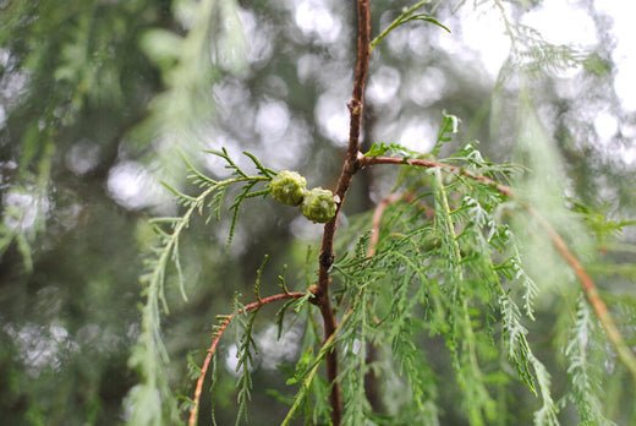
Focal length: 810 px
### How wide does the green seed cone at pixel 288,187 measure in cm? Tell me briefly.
About 1.1 cm.

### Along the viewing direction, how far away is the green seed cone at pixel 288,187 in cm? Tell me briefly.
It's about 25.1 cm away.

